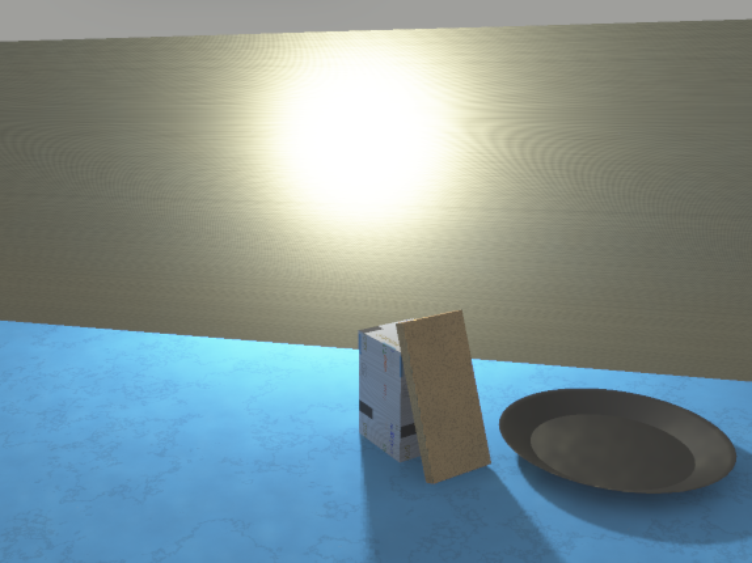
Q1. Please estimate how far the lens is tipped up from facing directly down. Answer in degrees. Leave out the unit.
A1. 74

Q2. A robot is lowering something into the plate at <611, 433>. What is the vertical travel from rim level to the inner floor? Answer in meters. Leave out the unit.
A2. 0.019

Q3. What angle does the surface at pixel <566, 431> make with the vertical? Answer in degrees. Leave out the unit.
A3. 90

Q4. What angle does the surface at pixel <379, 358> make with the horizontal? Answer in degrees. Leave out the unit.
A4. 90

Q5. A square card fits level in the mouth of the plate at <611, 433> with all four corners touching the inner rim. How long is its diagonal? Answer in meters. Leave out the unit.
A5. 0.247

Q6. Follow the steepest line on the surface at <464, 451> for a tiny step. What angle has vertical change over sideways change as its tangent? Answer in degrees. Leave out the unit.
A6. 70

